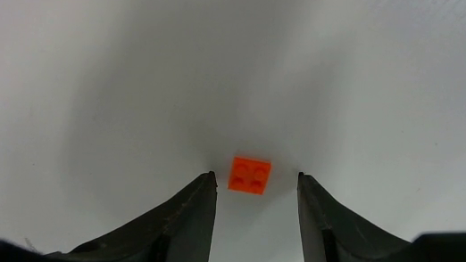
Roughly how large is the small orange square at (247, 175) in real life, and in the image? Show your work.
Physical span ~ 1.6 cm
Opposite edges: (231, 172), (268, 179)
Apparent span = sqrt((268 - 231)**2 + (179 - 172)**2) = 38 px
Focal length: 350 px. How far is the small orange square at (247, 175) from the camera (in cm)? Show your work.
Distance from the camera = focal length * physical span / apparent span = 350 * 1.6 / 38 = 14.7 cm
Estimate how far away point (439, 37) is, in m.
0.12
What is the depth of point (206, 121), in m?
0.14
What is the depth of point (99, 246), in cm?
7.3
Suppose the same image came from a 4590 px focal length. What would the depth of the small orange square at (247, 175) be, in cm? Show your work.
Distance from the camera = focal length * physical span / apparent span = 4590 * 1.6 / 38 = 193.3 cm
